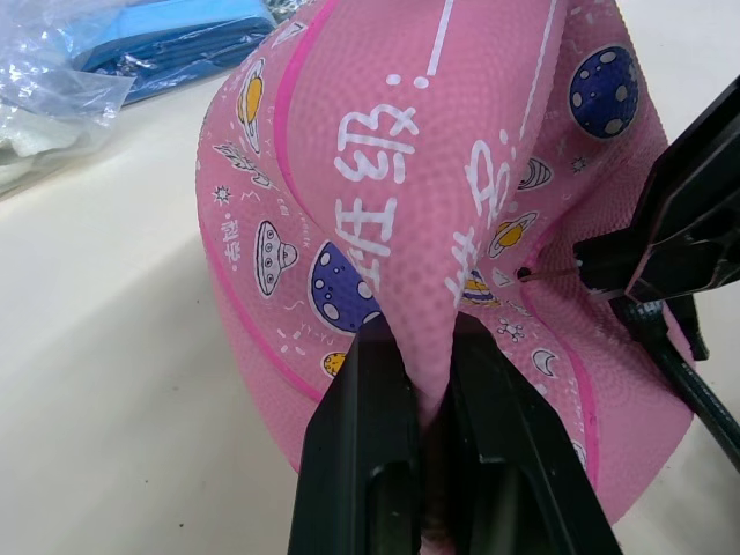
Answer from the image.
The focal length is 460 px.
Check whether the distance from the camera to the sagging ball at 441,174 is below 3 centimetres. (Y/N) N
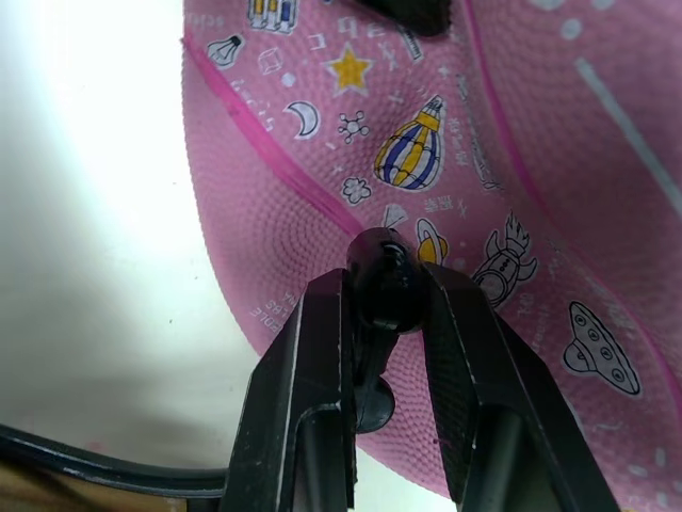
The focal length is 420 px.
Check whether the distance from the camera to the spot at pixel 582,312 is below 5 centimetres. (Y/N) N
